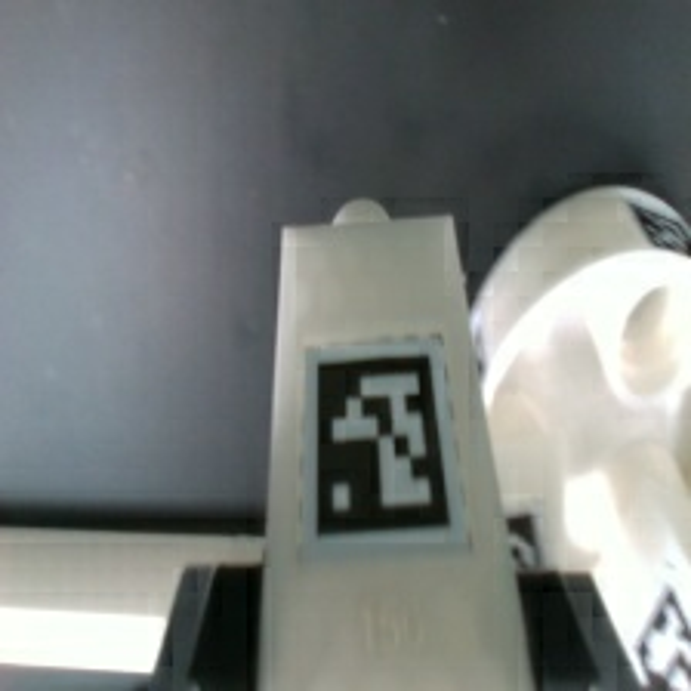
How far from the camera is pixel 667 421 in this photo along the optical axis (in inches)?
7.63

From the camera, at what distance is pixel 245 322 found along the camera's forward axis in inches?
8.09

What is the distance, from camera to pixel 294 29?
17.0 cm

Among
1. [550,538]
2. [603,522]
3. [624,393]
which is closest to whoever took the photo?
[550,538]

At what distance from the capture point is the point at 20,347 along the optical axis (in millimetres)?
216

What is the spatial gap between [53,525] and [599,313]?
25.6 cm

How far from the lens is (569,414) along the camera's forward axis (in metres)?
0.204

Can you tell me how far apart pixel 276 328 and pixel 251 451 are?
40 mm

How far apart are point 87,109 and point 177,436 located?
87 millimetres

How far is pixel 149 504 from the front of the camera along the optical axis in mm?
238

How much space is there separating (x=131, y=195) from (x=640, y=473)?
0.685 feet

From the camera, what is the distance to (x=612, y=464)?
19.9cm

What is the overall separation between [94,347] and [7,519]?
8.5 cm

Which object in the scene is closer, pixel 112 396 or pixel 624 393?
pixel 624 393

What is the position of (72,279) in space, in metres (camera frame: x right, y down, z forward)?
(-0.116, -0.014, 0.204)

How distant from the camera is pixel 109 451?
0.230 m

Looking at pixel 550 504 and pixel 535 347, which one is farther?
pixel 535 347

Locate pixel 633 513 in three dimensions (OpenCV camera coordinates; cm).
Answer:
(10.8, 3.7, 18.6)

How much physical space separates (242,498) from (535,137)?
15.6 cm

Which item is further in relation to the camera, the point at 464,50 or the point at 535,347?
the point at 535,347

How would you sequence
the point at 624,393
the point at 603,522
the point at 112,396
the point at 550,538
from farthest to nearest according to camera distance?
the point at 112,396
the point at 603,522
the point at 624,393
the point at 550,538

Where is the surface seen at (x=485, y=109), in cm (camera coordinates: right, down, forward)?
(4.8, -4.6, 17.4)

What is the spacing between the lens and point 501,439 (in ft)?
0.568
